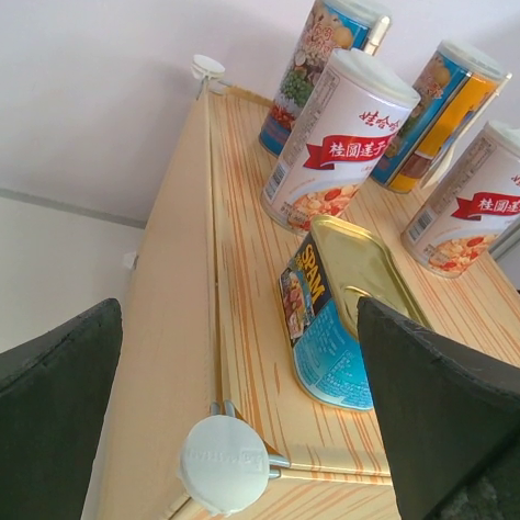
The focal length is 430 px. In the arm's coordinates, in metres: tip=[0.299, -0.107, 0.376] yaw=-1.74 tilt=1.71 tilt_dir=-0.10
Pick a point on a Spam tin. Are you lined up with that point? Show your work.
Spam tin: pixel (342, 262)
Where the gripper would land if lowered vertically: below the picture
Offset right in the picture ≈ 0.066 m
Offset up in the picture ≈ 0.067 m
Picture right, in the arm's axes = (cos(yaw), sin(yaw)) = (cos(-1.74), sin(-1.74)) = (-0.168, -0.986)
Picture up, in the arm's axes = (-sin(yaw), cos(yaw)) = (0.986, -0.168)
Move = offset right * picture right + offset up * picture up = 0.066 * (-0.168, -0.986) + 0.067 * (0.986, -0.168) = (0.055, -0.076) m
Target = tip + move = (0.299, -0.107) + (0.055, -0.076) = (0.354, -0.183) m
Distance to move = sqrt(0.055^2 + (-0.076)^2) = 0.094 m
Lined up (within 0.02 m)? 0.094 >= 0.02, so no
